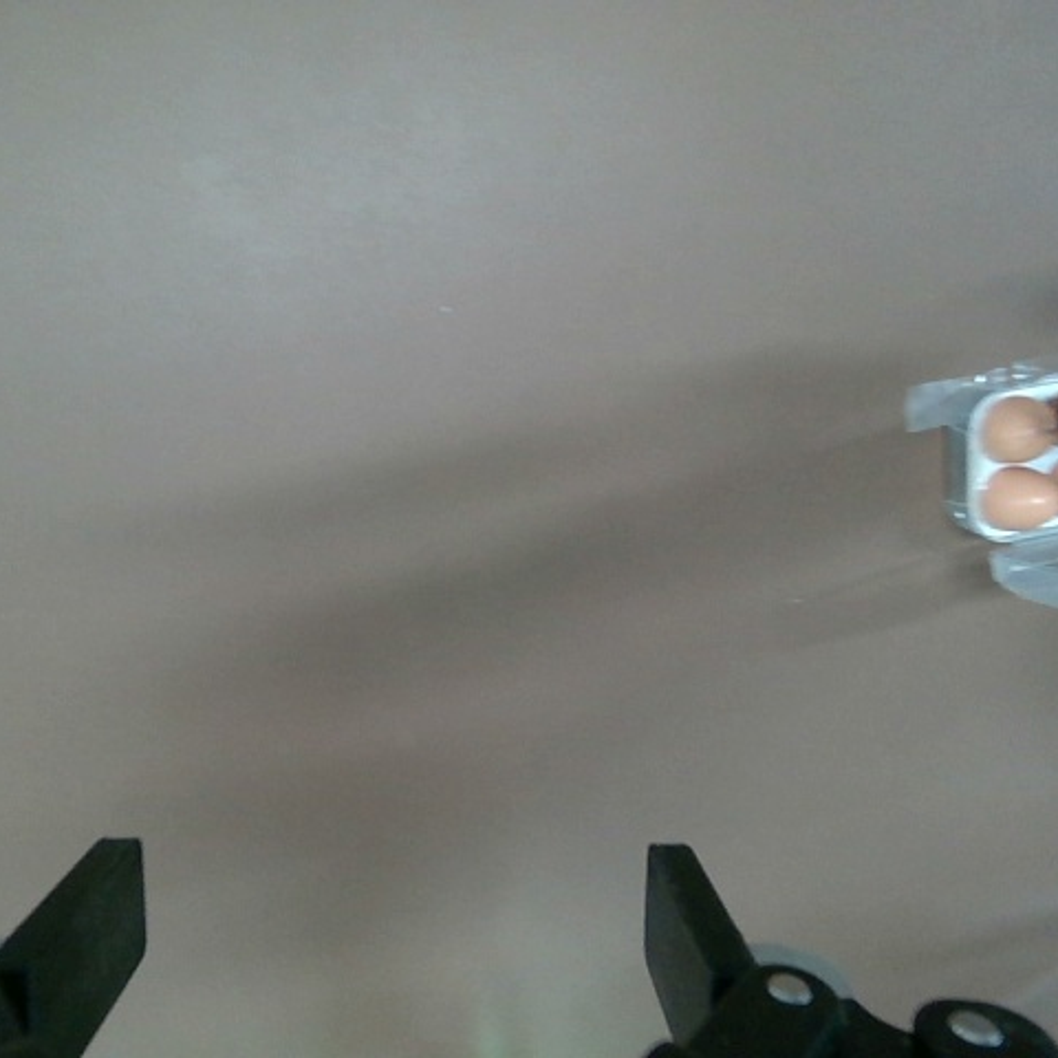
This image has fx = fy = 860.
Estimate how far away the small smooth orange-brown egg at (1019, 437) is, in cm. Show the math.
True size ≈ 4.1 cm
Opposite edges: (1019, 395), (1019, 461)
Apparent size = 461 - 395 = 66 px
Distance = focal length · true size / apparent size = 860 · 4.1 / 66 = 53.4 cm
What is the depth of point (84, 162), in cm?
46.3
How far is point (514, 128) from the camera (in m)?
0.48
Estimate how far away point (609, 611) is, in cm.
56.0
